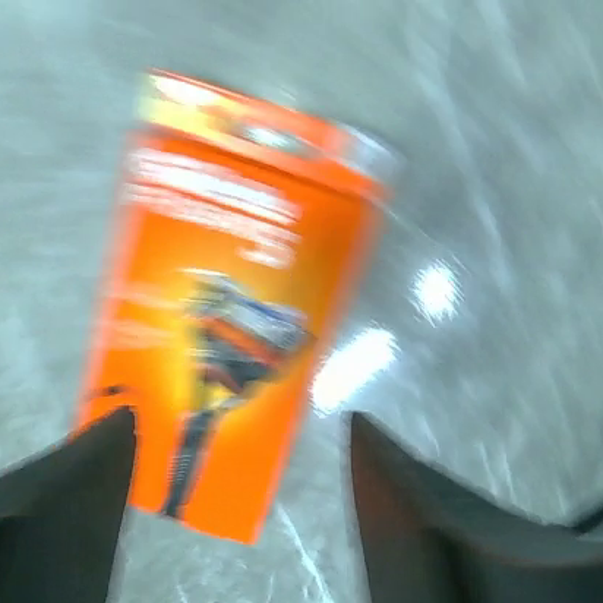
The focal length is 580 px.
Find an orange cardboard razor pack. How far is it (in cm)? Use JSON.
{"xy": [245, 215], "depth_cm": 24.1}
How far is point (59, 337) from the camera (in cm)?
29.3
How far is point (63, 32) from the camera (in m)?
0.248
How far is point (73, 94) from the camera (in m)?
0.256
